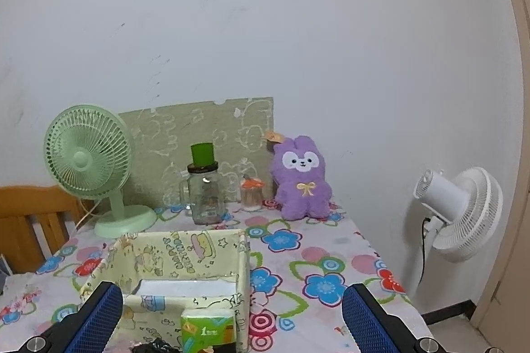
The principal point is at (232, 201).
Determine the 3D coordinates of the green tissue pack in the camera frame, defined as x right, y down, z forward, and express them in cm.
(-2.2, 13.7, 24.7)

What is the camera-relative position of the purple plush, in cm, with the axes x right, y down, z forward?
(16.4, -6.8, 63.3)

